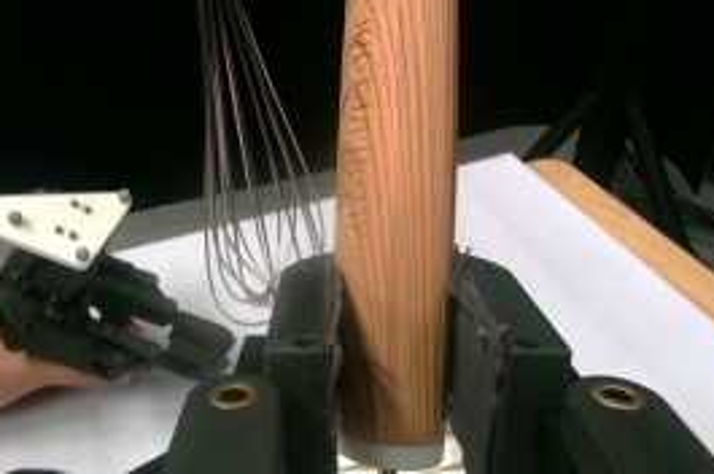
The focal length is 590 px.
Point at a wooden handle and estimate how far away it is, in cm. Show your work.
Location: (400, 41)
Edges: (338, 212), (454, 214)
Apparent size = √((454 - 338)² + (214 - 212)²) = 116 px
Actual size ≈ 1.9 cm
Depth = focal length × actual size / apparent size = 590 × 1.9 / 116 = 9.7 cm
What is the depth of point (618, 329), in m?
0.41
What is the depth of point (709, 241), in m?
1.44
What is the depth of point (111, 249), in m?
1.40
